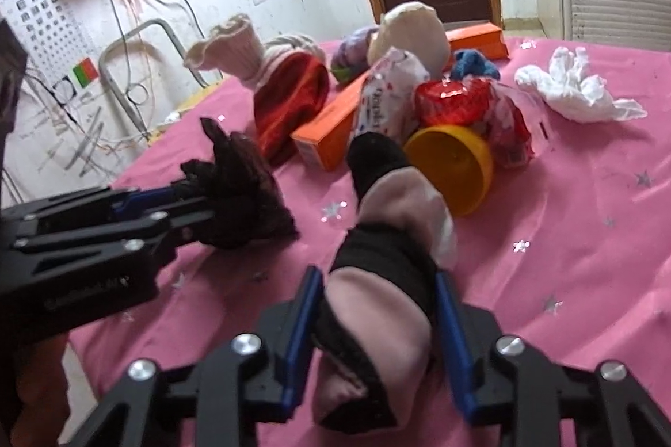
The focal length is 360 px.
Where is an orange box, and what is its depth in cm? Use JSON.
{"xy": [320, 140], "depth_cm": 20.0}
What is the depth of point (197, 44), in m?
0.232
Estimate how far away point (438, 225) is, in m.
0.122
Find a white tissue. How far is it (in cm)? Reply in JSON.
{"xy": [579, 98], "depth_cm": 17.0}
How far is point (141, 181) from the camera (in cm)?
27.3
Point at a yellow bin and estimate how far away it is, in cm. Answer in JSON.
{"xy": [452, 155], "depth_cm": 15.5}
